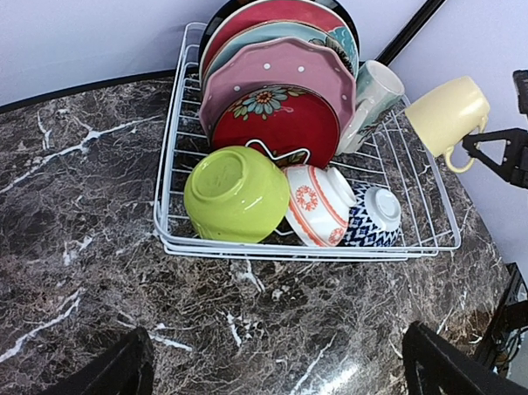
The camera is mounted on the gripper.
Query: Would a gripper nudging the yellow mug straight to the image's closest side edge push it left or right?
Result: Right.
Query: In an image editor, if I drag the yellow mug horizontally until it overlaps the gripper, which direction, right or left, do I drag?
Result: Left.
